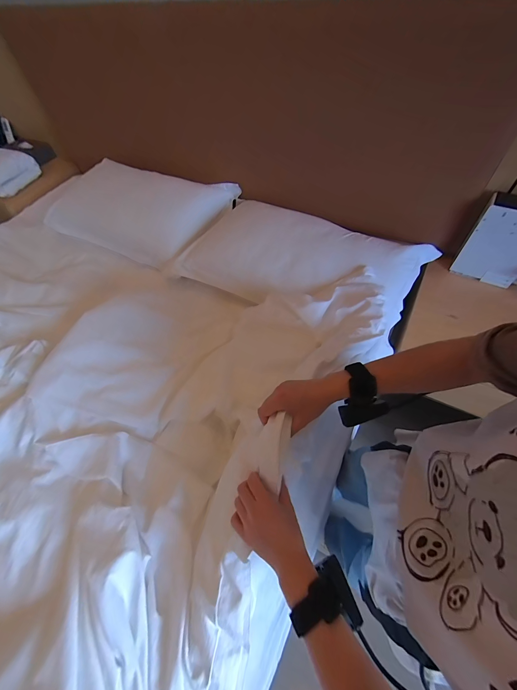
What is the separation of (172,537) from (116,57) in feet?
4.894

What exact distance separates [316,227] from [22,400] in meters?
0.915

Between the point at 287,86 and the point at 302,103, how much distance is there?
7.2cm

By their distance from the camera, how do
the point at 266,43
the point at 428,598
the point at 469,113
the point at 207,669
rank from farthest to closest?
1. the point at 266,43
2. the point at 469,113
3. the point at 207,669
4. the point at 428,598

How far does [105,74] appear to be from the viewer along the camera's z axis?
3.531 feet

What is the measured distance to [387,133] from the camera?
2.242 ft

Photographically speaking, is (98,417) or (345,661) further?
(98,417)

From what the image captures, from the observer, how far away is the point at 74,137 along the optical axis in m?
1.415

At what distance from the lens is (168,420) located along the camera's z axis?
0.680 m

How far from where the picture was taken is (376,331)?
0.623 m

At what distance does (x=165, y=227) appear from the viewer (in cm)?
128.0

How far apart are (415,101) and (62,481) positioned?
106.6 centimetres

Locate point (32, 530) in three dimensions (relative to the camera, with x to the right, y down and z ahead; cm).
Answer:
(-44.0, 36.2, 54.6)

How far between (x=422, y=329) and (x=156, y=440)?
797 millimetres

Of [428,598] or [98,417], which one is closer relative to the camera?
[428,598]

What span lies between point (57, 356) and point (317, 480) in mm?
672

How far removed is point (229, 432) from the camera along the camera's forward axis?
0.656 metres

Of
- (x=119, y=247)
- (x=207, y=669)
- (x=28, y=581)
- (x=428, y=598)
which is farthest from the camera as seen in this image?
(x=119, y=247)

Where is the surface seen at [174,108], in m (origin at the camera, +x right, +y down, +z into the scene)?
(-0.336, -0.941, 1.118)

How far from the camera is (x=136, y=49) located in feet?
3.083

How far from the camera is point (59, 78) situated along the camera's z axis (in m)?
1.149

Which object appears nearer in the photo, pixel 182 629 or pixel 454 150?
pixel 182 629

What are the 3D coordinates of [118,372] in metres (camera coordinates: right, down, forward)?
(-0.349, 0.068, 0.697)
